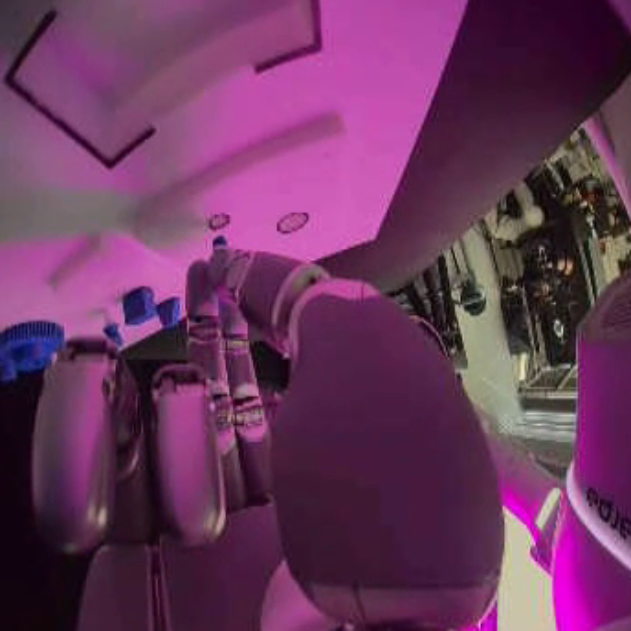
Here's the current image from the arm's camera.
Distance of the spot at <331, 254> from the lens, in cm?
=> The depth is 26.4 centimeters.
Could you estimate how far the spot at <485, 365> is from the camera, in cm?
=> Close to 244.7 centimeters.
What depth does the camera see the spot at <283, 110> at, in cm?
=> Somewhere near 8.9 centimeters.
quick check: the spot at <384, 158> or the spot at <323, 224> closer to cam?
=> The spot at <384, 158>.
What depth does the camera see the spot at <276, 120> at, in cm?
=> Somewhere near 9.2 centimeters.
